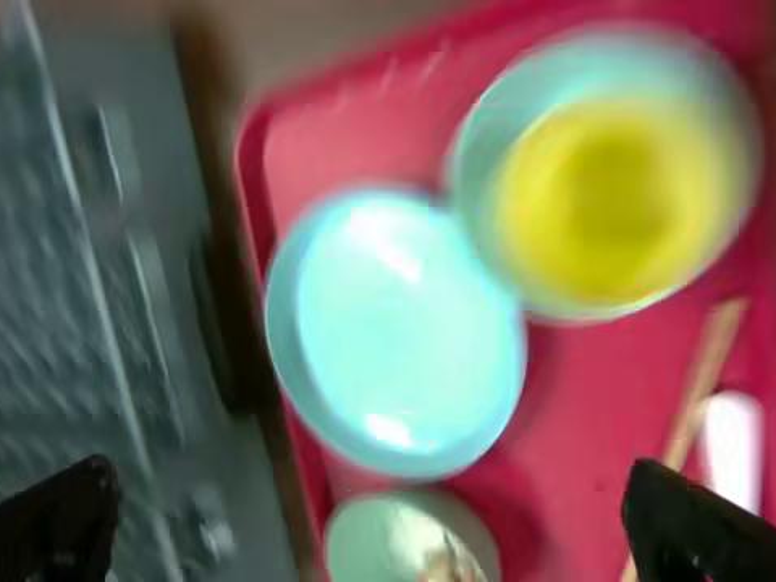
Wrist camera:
(1) Check: the chopstick lies to the left of the end effector?
Solution: No
(2) aim check on the red tray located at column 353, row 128, tolerance 10 millimetres
Solution: No
(3) In this picture, how far from the camera is the chopstick?
Solution: 248 millimetres
(4) Would the hand remain short of the red tray following a 100 millimetres forward move along its axis?
Solution: Yes
